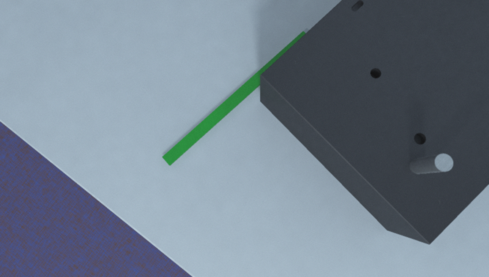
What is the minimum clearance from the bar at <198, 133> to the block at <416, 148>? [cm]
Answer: 1
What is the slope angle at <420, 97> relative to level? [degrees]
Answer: 0
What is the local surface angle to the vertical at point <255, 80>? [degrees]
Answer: 90
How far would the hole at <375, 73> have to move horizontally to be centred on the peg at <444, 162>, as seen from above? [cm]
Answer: 7
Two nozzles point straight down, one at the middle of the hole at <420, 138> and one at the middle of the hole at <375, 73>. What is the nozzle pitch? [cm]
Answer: 5
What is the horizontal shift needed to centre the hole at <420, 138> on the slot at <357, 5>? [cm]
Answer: 10
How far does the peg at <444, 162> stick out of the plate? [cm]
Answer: 3
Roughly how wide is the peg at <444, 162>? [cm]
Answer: 1
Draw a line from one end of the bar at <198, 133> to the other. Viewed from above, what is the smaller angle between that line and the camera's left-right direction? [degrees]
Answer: 42
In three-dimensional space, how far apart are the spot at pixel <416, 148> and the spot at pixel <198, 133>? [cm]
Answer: 17
